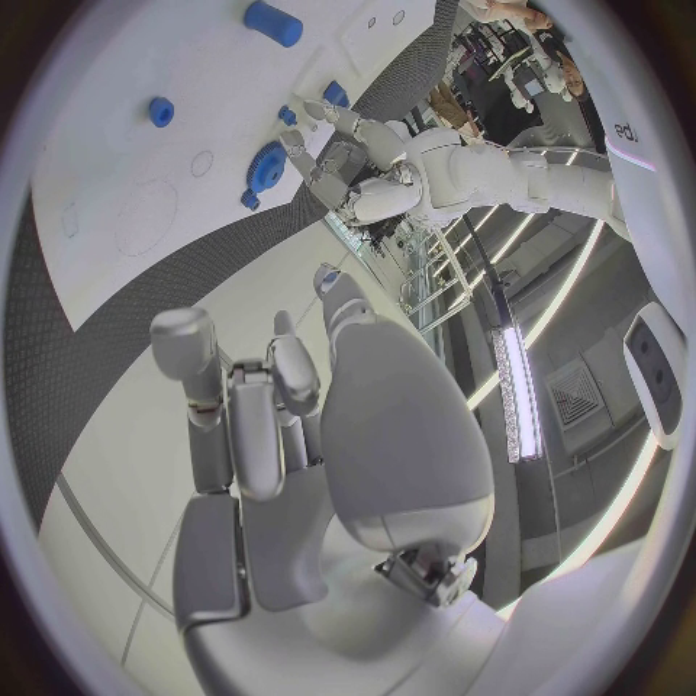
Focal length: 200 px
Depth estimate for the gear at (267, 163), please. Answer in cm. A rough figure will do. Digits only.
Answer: 19
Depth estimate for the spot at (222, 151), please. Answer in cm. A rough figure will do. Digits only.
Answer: 13
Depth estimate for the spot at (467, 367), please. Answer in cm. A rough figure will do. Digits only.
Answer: 203
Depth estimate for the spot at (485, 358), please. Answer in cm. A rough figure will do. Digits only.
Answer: 191
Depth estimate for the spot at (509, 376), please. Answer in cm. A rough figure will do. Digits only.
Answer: 49
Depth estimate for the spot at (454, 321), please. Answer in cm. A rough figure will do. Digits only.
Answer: 248
